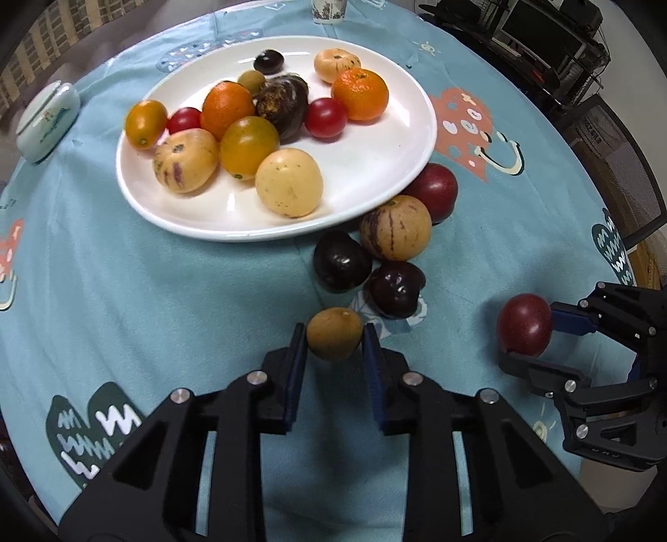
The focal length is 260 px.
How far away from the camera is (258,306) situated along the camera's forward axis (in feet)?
0.46

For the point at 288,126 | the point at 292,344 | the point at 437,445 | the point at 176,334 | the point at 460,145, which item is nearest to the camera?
the point at 437,445

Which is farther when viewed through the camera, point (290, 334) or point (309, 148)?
point (309, 148)

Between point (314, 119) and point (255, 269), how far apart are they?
10.7cm

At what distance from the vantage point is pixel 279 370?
0.09 meters

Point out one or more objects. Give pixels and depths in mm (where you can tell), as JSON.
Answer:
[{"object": "dark red plum", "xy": [524, 324], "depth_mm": 108}, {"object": "teal patterned cloth", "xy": [166, 316], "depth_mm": 130}, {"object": "white plate", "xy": [384, 166], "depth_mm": 166}, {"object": "striped tan fruit", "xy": [396, 227], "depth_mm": 125}, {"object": "lidded ceramic jar", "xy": [48, 119]}, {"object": "small brown fruit", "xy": [333, 333], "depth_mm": 111}]

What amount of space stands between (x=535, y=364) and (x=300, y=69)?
1.020ft

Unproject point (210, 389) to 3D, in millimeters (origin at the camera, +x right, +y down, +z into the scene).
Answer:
(-70, 70, 120)

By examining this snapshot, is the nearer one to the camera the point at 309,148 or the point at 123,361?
the point at 123,361

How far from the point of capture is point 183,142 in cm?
12.5

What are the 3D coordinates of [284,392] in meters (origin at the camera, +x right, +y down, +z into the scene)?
(-0.016, 0.041, 0.074)

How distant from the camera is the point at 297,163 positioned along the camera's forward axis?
0.396 feet

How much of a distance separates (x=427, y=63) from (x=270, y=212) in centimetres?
30.3

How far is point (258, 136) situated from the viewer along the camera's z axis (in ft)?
0.43

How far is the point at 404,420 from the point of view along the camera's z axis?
0.211ft

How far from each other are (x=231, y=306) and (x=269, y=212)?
0.194 ft

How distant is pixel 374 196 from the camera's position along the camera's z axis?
0.430ft

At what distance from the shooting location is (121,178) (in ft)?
0.39
